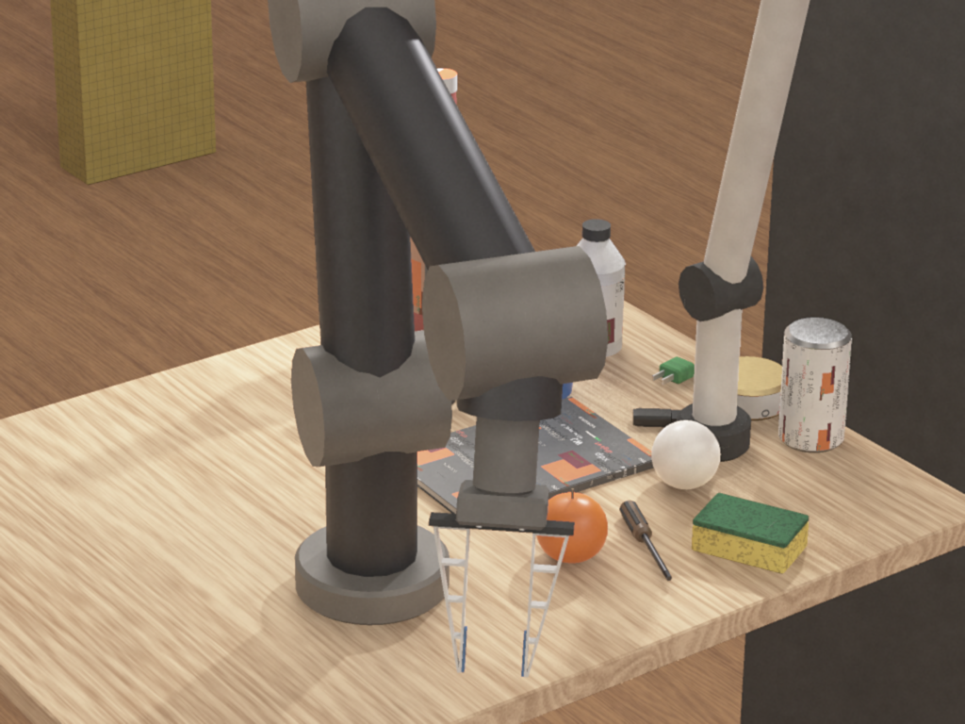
In three-dimensional space, how far apart are the can at [814, 385] and the ball at [685, 454]?

0.5 ft

From where this photo was taken, how far away is the charger at [675, 370]?

9.9 ft

please estimate depth for the can at [814, 385]

9.3 ft

need distance the charger at [675, 370] to the screwdriver at [642, 532]

1.1 ft

